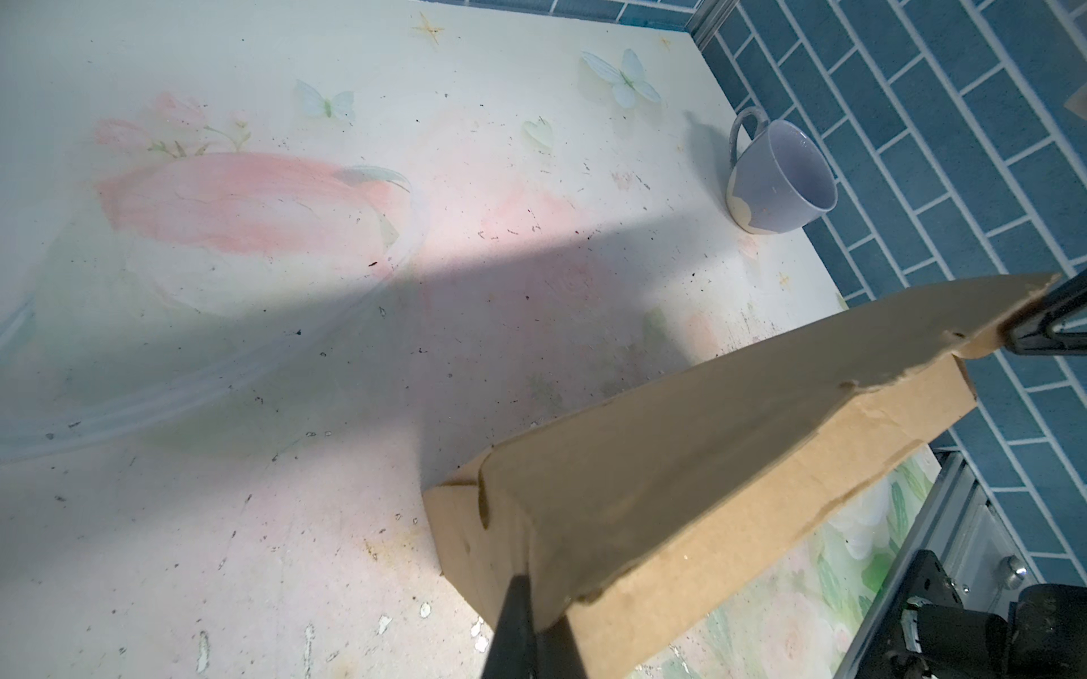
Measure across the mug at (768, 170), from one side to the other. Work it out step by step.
Real span: about 12.4 cm
Edges: (732, 168), (832, 175)
Span in pixels = sqrt((832 - 732)^2 + (175 - 168)^2) = 100 px
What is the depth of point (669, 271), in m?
0.414
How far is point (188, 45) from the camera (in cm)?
27.3
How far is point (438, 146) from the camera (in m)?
0.336
